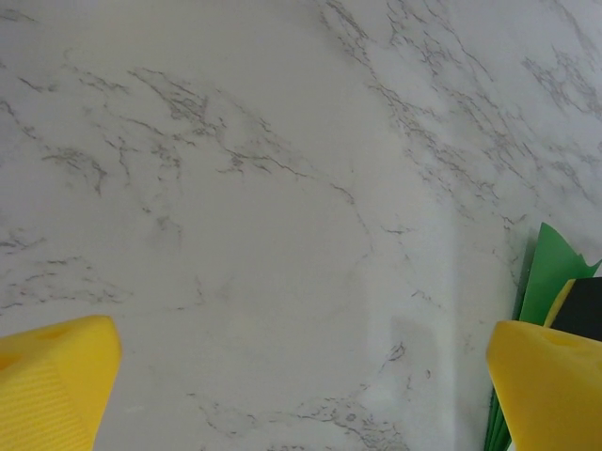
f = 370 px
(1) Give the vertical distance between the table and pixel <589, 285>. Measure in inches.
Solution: 2.3
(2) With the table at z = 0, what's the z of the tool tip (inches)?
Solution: 3.5
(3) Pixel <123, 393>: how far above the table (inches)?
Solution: 0.0
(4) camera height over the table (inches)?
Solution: 7.0
